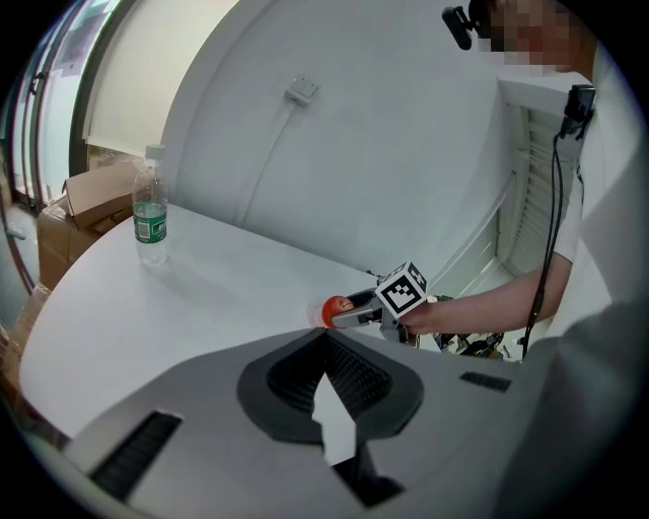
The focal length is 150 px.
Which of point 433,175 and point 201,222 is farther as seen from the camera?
point 433,175

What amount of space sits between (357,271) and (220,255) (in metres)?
0.538

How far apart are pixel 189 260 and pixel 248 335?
21.5 cm

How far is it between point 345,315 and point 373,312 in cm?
5.7

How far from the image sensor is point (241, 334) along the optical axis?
240 millimetres

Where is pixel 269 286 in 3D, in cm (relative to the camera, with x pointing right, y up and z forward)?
(-13.5, -6.9, 35.8)

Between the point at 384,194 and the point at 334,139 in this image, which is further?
the point at 384,194

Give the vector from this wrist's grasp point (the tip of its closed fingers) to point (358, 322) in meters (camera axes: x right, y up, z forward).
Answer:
(0.058, -0.074, 0.174)

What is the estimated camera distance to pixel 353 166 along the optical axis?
0.533 meters

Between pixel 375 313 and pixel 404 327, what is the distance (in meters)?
0.060

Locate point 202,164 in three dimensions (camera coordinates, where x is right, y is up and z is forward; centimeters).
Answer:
(-39.1, 30.0, 36.7)

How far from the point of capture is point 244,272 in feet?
1.138

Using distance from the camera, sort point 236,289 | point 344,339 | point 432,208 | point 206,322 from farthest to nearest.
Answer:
point 432,208 > point 236,289 > point 206,322 > point 344,339

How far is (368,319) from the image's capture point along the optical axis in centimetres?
27.8

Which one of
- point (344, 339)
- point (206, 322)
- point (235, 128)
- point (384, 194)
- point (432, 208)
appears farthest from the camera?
point (432, 208)

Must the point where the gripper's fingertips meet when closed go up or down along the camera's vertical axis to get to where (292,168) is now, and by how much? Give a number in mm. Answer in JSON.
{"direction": "up", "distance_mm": 364}

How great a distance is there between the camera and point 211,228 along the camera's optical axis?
1.262 ft

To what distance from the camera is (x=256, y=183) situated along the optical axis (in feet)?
1.565

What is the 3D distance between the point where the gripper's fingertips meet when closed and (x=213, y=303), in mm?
261

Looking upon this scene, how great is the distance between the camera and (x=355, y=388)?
72mm

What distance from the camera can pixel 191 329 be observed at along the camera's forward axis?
0.191 meters

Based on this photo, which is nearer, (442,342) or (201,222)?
(201,222)

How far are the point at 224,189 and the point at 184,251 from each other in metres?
0.280

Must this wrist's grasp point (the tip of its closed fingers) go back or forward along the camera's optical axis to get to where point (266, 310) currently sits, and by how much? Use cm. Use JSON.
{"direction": "forward", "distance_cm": 19.5}

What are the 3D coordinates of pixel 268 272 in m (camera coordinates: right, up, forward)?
(-0.149, -0.037, 0.391)

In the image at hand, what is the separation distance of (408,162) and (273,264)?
0.701 m

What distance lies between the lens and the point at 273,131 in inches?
15.22
